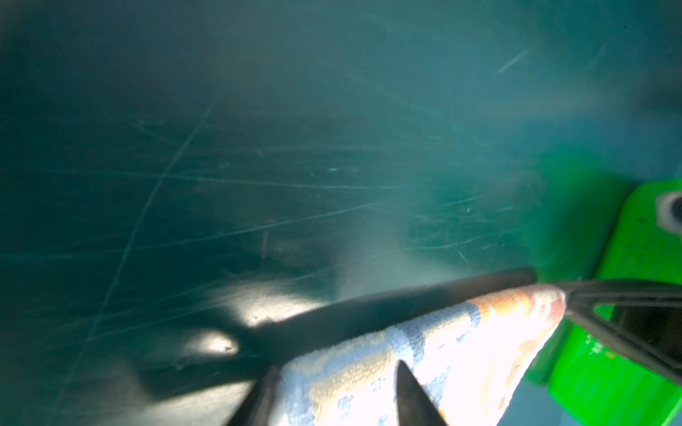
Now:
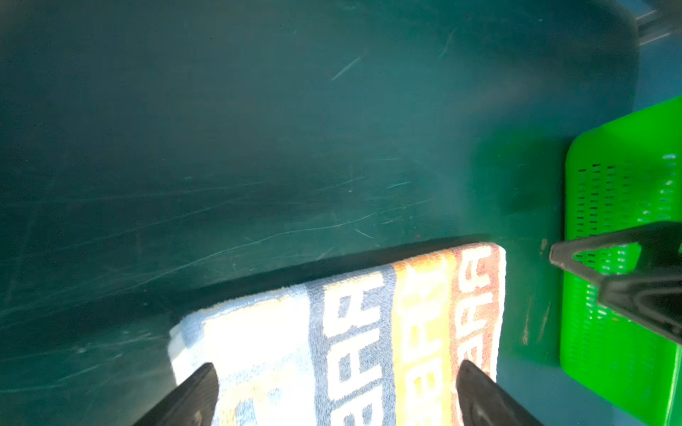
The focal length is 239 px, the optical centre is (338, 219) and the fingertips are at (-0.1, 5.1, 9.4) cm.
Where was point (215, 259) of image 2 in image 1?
[334, 272]
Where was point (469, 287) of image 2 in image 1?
[532, 330]
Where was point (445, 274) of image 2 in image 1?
[518, 317]
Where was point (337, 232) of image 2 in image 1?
[443, 253]
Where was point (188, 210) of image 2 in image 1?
[322, 211]
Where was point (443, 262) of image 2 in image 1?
[518, 305]
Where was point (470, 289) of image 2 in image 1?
[532, 332]
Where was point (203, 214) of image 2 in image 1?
[336, 218]
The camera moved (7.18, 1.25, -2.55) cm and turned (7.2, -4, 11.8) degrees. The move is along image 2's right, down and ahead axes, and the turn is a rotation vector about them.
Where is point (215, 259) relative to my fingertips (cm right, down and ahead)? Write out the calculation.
Match in image 1: (334, 272)
Lens distortion: small
Without the rotation = (334, 272) rotated by (-7.2, 4, -11.8) degrees = (365, 303)
Parallax in x = 365 − 215 = 150 px
Pixels from centre = 365 − 338 = 27 px
Depth = (focal length × move right − pixels from centre × move ahead) / parallax = (239 × 7.18 − 27 × (-2.55)) / 150 = (1716.02 − (-68.85)) / 150 = 1784.87 / 150 = 11.9 cm
Right of the camera = (x − centre x) × depth / focal length = (215 − 338) × 11.9 / 239 = -6.1 cm
Down from the camera = (y − centre y) × depth / focal length = (259 − 219) × 11.9 / 239 = 2.0 cm
From the fingertips = (right, down, depth) − fingertips = (-6.1, 2.0, 11.9) − (-0.1, 5.1, 9.4) = (-6.0, -3.1, 2.5) cm
Between the fingers? no
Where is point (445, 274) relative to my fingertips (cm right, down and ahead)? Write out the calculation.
Match in image 1: (518, 317)
Lens distortion: small
Without the rotation = (518, 317) rotated by (-7.2, 4, -11.8) degrees = (579, 315)
Parallax in x = 579 − 445 = 134 px
Pixels from centre = 579 − 338 = 241 px
Depth = (focal length × move right − pixels from centre × move ahead) / parallax = (239 × 7.18 − 241 × (-2.55)) / 134 = (1716.02 − (-614.55)) / 134 = 2330.57 / 134 = 17.4 cm
Right of the camera ≈ 7.9 cm
Down from the camera ≈ 3.8 cm
From the fingertips = (right, down, depth) − fingertips = (7.9, 3.8, 17.4) − (-0.1, 5.1, 9.4) = (8.0, -1.3, 8.0) cm
Between the fingers? no
